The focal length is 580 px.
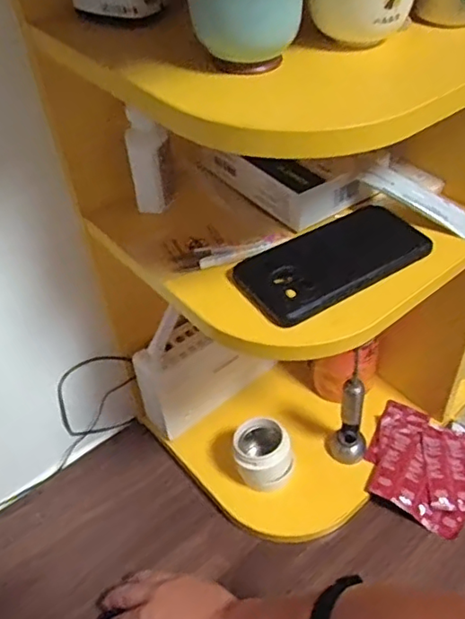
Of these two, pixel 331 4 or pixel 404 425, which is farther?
pixel 404 425

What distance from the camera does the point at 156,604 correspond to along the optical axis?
1.792 feet

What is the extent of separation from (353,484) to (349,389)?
13.0 cm

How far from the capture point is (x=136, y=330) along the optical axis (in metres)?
0.68

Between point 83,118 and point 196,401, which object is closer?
point 83,118

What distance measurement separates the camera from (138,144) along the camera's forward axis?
1.664ft

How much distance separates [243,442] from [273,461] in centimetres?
5.0

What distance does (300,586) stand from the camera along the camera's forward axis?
2.094ft

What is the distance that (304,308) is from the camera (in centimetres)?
44.4

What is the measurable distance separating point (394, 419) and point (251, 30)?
0.54m

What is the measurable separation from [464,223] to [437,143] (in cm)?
8.5

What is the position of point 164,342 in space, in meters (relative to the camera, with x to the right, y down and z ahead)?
(-0.074, 0.036, 0.657)

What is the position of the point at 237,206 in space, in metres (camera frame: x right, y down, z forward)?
(0.005, -0.094, 0.533)

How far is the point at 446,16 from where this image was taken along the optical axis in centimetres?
40.1

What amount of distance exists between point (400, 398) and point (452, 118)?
15.51 inches

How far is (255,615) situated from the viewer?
489mm

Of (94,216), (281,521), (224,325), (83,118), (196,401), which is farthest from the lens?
(196,401)

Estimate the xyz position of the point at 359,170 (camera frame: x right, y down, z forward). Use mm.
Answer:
(116, -127, 518)

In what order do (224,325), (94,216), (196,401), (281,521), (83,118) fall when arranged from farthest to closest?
(196,401) → (281,521) → (94,216) → (83,118) → (224,325)

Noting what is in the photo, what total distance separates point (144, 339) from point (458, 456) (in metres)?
0.41

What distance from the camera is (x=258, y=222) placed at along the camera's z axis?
52.7cm

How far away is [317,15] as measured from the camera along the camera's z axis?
37.6cm

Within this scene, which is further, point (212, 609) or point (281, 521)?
point (281, 521)
